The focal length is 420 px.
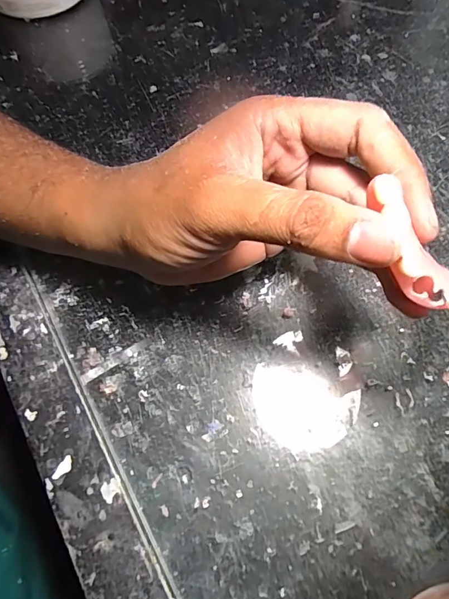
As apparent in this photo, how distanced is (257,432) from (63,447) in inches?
3.88

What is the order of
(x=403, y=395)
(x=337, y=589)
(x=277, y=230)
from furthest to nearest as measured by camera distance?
1. (x=403, y=395)
2. (x=337, y=589)
3. (x=277, y=230)

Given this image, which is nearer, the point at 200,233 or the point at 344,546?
the point at 200,233

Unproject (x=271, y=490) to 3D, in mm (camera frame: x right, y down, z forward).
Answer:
(24, 92, 218)

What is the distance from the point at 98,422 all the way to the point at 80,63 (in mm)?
277

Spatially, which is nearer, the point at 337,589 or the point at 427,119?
the point at 337,589

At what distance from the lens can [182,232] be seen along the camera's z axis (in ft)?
0.513

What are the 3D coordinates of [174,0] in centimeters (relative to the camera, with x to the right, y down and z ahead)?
(-4.3, -25.6, 33.8)

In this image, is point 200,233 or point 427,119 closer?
point 200,233

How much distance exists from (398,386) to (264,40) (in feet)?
0.903

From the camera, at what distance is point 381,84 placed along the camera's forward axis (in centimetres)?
29.6

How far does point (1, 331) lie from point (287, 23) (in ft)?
1.014

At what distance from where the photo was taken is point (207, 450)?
0.224m

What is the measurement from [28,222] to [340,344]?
0.172 m

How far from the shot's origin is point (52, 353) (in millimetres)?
246

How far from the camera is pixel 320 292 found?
0.247m

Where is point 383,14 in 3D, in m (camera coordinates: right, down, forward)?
(0.133, -0.238, 0.322)

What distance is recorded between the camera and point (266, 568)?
20.7 cm

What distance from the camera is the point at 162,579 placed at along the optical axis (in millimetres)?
209

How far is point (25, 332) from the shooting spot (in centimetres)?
25.0

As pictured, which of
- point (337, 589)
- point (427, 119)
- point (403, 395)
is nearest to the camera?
point (337, 589)

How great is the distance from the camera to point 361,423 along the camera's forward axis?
0.739 feet

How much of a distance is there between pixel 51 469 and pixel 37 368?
52 millimetres
